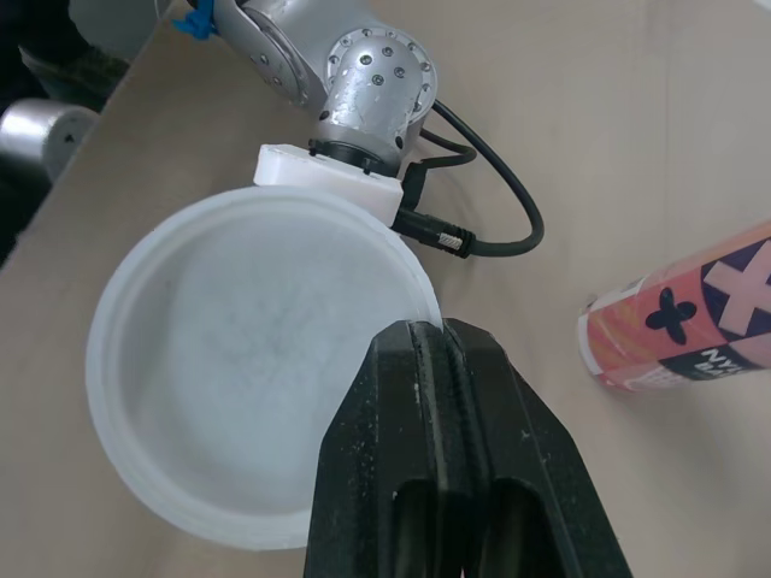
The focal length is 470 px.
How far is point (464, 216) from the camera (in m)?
0.30
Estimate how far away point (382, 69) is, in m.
0.22
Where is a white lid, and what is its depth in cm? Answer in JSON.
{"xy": [239, 318], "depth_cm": 10.5}
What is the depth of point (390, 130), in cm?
21.8
